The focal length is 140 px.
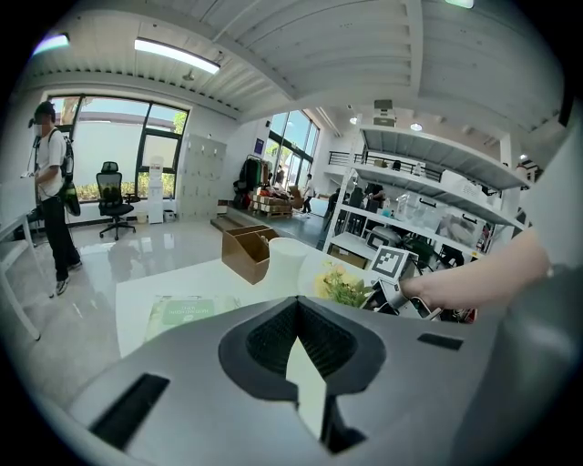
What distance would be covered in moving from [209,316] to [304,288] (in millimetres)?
305

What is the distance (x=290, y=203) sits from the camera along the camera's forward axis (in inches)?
151.07

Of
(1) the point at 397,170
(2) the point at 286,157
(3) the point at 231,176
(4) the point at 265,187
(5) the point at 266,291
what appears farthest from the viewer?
(2) the point at 286,157

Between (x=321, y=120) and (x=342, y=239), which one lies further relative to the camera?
(x=321, y=120)

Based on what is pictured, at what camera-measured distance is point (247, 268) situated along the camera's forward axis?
373mm

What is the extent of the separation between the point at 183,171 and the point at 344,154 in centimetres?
706.8

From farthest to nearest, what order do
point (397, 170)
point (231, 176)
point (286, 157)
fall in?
point (286, 157) > point (231, 176) > point (397, 170)

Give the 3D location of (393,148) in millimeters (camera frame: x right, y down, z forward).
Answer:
(1164, -968, 1264)

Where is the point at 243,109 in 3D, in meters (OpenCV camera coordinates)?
(-1.231, -2.986, 2.609)

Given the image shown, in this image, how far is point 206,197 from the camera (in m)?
2.710

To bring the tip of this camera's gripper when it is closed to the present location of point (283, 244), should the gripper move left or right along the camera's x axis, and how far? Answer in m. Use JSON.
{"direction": "left", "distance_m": 0.023}

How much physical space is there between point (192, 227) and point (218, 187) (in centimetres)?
105.7

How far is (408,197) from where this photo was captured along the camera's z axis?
101.6 cm

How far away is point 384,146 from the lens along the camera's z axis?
1306 millimetres

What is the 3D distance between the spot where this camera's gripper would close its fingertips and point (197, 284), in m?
0.347

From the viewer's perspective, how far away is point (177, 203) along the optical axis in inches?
95.30

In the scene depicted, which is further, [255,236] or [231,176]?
[231,176]

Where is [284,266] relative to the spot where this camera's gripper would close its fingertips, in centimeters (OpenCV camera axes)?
(-2.1, -0.4, 7.9)

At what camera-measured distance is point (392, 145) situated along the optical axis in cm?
119.1

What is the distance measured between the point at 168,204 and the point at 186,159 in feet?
3.526

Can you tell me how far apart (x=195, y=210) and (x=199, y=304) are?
10.430 feet

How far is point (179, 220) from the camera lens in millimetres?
2412

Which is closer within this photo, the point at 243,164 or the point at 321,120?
the point at 243,164

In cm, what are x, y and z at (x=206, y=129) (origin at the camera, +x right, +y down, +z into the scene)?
(-198.8, -231.0, 238.9)

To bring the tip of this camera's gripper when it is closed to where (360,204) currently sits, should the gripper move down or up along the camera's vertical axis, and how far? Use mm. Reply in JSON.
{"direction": "up", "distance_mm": 330}

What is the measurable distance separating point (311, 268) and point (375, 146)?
5.670ft

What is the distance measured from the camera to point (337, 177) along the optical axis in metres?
6.799
